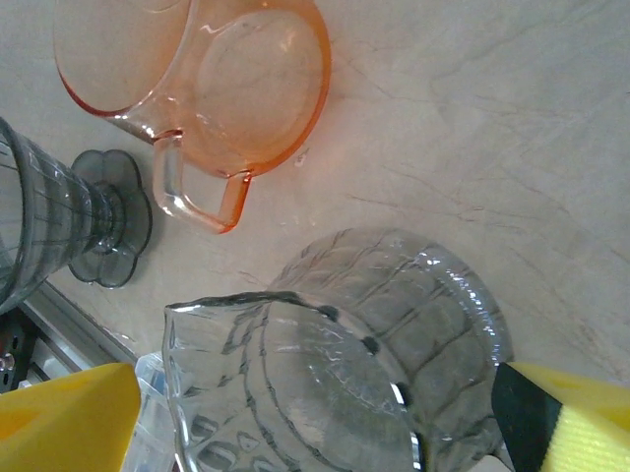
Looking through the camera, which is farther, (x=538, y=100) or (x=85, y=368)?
(x=85, y=368)

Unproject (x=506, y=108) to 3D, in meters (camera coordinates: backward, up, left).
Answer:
(-0.158, 0.053, -0.081)

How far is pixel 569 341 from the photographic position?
0.490 ft

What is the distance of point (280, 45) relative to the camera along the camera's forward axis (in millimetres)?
207

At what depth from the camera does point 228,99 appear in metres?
0.224

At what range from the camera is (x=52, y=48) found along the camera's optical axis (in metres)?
0.302

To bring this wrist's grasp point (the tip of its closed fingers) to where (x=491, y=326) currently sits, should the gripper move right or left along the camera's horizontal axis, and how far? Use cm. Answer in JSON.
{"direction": "right", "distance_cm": 7.4}

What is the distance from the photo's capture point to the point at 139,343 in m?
0.261

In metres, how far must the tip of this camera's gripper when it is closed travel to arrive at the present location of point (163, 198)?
0.096

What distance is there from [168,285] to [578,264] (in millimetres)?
219

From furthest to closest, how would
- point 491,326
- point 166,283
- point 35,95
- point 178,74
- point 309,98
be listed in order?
point 35,95, point 166,283, point 309,98, point 491,326, point 178,74

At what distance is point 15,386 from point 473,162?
38.6 cm

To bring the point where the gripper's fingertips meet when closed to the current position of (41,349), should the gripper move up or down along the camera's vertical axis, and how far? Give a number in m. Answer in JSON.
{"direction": "down", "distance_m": 0.057}

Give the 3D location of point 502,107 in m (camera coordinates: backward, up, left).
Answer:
(-0.159, 0.054, -0.080)

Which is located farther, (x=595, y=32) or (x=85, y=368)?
(x=85, y=368)

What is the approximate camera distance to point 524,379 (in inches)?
3.17

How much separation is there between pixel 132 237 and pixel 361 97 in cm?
17.1

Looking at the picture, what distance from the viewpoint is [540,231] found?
154mm

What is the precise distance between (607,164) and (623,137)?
0.011 meters

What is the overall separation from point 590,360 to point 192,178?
21.8cm

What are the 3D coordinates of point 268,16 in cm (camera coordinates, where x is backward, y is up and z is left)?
(-21.0, 12.1, 2.3)

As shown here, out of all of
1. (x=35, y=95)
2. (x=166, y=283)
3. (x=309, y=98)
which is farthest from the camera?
(x=35, y=95)

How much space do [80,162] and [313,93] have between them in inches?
7.17

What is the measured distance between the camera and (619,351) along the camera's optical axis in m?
0.142

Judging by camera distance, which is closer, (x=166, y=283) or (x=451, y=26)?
(x=451, y=26)

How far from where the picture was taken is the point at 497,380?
9.3cm

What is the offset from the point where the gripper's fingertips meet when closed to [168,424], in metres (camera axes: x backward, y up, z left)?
(-0.137, -0.077, 0.086)
